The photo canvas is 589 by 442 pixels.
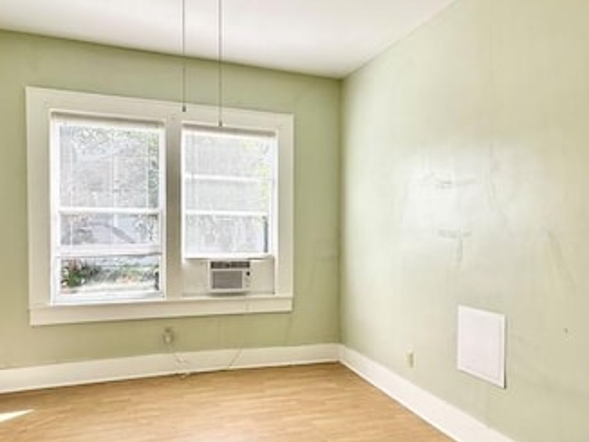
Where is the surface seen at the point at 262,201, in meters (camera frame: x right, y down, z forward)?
(-0.29, -0.18, 4.79)

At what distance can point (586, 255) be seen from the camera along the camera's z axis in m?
2.22

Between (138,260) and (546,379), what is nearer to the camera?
(546,379)

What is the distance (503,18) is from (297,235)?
2.68 metres

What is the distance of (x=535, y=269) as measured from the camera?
2.51 metres

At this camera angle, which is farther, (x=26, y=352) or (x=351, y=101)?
(x=351, y=101)

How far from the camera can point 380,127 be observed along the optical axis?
420 cm

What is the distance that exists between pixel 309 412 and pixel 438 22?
2890 mm

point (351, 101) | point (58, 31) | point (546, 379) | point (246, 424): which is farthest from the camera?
point (351, 101)

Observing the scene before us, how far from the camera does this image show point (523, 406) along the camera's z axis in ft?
8.38

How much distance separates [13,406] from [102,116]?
2.36m

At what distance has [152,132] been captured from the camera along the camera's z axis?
4410 mm

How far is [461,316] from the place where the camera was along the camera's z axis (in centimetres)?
308

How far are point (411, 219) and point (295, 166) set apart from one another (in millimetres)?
1507

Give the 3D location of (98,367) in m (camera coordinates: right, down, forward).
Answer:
(-1.65, 1.25, 4.20)

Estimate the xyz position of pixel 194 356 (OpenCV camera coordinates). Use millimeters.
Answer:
(-900, 1248, 4481)

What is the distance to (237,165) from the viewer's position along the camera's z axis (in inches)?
185

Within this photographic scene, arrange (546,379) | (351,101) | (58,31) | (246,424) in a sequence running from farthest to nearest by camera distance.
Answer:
(351,101), (58,31), (246,424), (546,379)

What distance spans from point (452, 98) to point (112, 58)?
2.85m

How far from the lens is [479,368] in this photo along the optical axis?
2.89 metres

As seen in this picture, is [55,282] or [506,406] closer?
[506,406]

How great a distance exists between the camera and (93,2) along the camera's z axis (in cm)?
345

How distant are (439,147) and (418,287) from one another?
1038 mm
